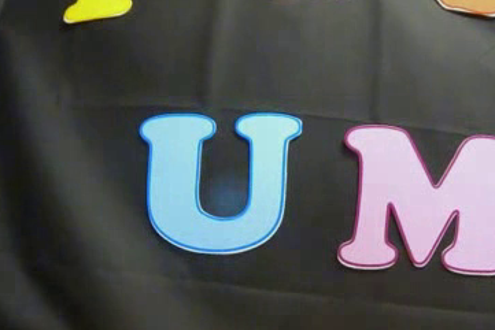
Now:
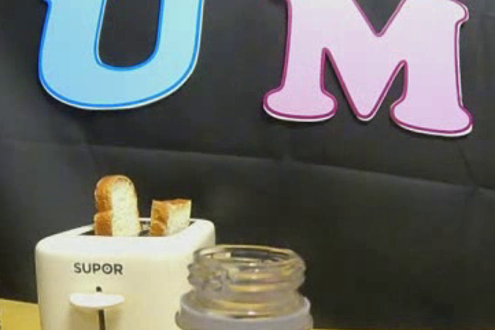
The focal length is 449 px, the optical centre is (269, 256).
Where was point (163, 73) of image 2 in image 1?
[256, 225]
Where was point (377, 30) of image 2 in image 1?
[435, 182]
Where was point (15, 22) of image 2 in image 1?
[116, 153]
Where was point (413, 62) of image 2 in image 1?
[464, 211]
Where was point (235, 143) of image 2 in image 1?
[314, 283]
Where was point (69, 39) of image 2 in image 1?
[172, 184]
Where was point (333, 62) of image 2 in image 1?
[396, 215]
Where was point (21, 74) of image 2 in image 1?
[129, 209]
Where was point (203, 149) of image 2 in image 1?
[289, 289]
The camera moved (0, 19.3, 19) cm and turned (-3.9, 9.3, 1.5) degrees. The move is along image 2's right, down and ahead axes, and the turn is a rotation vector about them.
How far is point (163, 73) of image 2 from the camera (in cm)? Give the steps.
In image 1: (256, 225)
Lens distortion: too large to triangulate
Depth by eye ≈ 60.8 cm
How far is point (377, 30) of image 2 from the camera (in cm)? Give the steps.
In image 1: (435, 182)
Lens distortion: too large to triangulate
Depth by eye ≈ 62.5 cm
